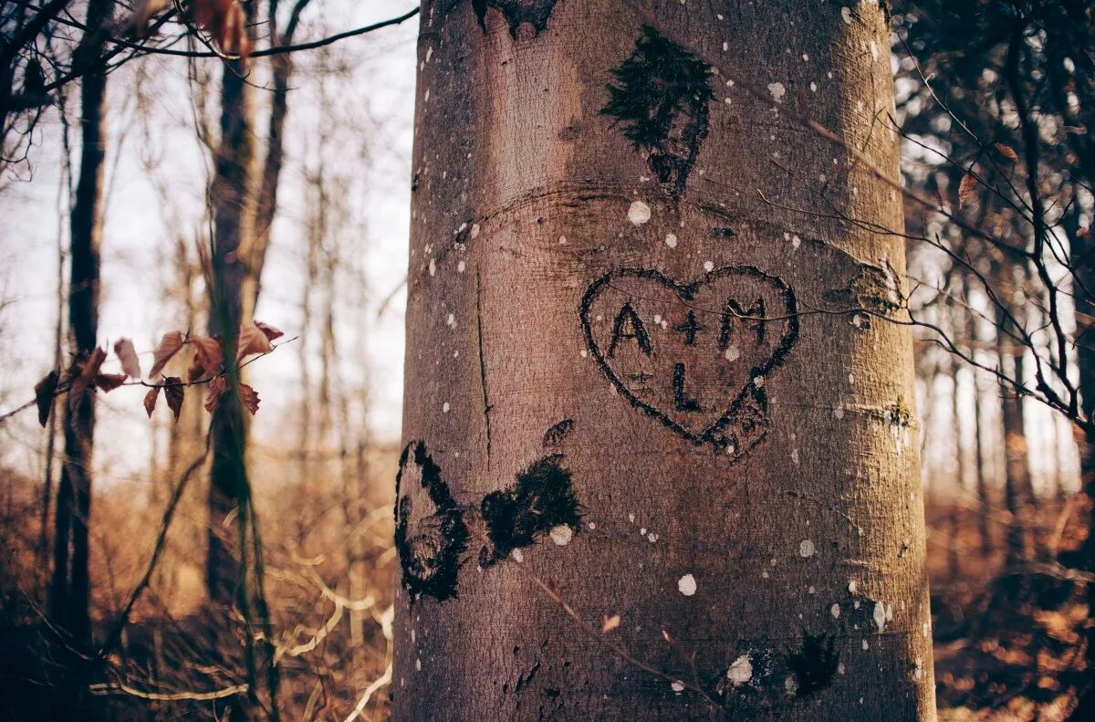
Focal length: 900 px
Looking at this photo, what's the depth of the heart carving outline? Tell me briefly. -> I'd say 78.3cm.
Could you work out the distance between the cluster of dry leaves at 168,384 and the dark moss growth at 662,107? Tell me briefly. -> Straight line: 63.0cm.
What's the camera depth reading for the cluster of dry leaves at 168,384? Tell me briefly. -> Estimated at 102.1cm.
Estimate depth: the carved heart. Tell me briefly. -> About 78.8cm.
What's the depth of the dark moss growth at 662,107 in this frame? Tell me briefly. -> The dark moss growth at 662,107 sits about 82.7cm away.
From the viewpoint of this shot, is point 778,331 under 50cm away? Write 1 for yes and 0 for no. -> 0
How far does the heart carving outline at 739,399 sit from the carved heart at 693,348? Tell me briefly. -> 6.0cm or so.
Along the viewing direction, how far away is point 510,60? Tell me briefly. -> 87.9cm from the camera.
